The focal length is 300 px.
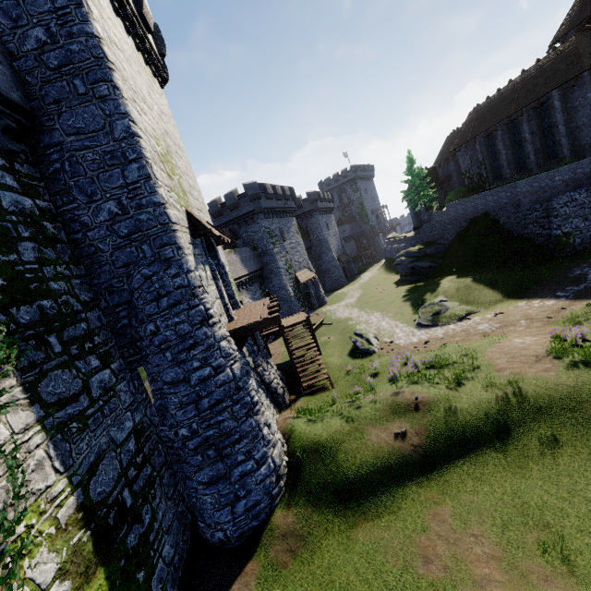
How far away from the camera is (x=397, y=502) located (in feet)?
29.8

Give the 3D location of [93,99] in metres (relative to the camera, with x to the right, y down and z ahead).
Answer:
(-5.87, -5.71, 8.60)

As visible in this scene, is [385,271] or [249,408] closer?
[249,408]

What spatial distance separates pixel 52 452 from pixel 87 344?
9.43ft

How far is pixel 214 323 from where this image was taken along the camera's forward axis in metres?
9.81

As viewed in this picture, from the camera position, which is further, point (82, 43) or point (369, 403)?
point (369, 403)

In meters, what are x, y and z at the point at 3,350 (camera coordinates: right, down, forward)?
(-5.40, 1.01, 5.46)

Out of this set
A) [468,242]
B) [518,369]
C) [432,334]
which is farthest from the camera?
[468,242]

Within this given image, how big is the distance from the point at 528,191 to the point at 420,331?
1498 cm

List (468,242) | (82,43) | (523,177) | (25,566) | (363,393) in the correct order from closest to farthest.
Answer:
(25,566) → (82,43) → (363,393) → (523,177) → (468,242)

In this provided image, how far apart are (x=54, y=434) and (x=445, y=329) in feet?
69.1

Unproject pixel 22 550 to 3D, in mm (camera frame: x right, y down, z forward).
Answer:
(-4285, 4010, 4641)

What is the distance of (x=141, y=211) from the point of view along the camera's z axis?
9.07m

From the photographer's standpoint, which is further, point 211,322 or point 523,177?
point 523,177

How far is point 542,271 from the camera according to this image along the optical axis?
21203 mm

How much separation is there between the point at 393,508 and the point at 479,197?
30.2 m

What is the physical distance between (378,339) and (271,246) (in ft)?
57.1

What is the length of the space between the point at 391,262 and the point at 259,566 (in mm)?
48544

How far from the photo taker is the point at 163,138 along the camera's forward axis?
1262cm

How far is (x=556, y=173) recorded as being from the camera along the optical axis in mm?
21531

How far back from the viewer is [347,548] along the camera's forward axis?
8328mm

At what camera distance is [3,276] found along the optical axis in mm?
6262

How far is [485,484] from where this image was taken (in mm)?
8797
